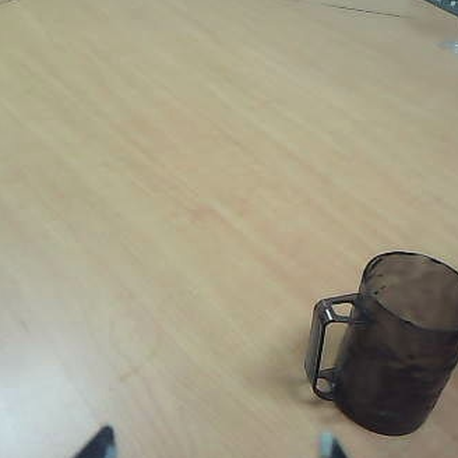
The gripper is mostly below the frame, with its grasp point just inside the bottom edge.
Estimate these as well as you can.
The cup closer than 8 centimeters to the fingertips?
no

